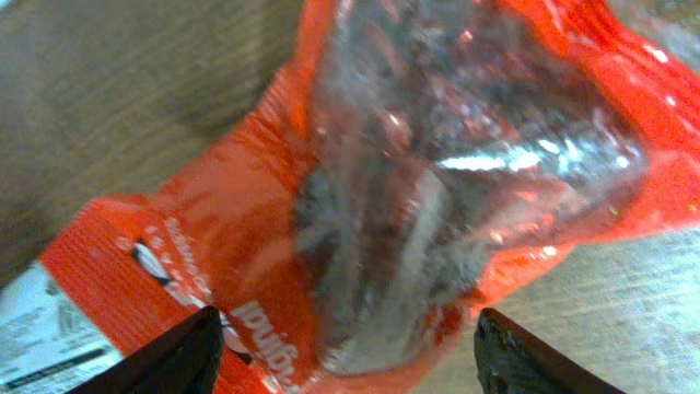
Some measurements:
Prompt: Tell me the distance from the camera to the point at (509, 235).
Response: 8.9 cm

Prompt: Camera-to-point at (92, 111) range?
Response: 14.1 cm

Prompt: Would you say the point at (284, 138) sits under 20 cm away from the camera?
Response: yep

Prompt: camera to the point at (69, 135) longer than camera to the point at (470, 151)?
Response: yep

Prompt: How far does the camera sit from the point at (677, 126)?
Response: 7.8 cm

